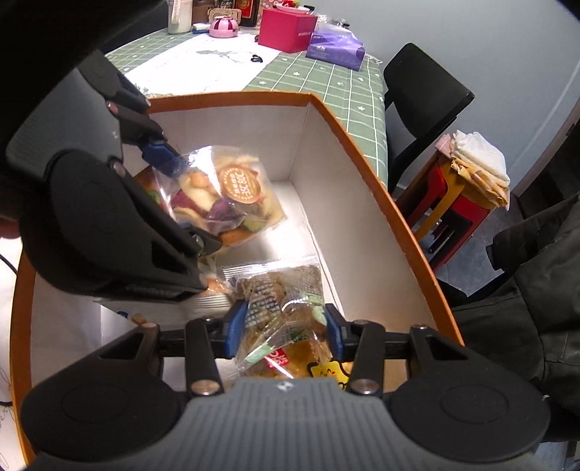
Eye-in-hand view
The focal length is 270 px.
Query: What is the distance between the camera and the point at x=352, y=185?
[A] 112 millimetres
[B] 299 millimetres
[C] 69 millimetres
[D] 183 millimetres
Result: D
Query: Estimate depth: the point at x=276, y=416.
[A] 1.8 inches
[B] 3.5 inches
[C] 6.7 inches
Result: A
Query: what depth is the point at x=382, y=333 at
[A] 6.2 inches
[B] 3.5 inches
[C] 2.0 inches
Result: B
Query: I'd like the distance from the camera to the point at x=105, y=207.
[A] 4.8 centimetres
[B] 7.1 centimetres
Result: B
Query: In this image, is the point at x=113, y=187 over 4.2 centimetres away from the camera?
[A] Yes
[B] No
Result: A
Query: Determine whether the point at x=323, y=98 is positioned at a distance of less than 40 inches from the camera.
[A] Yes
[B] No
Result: A
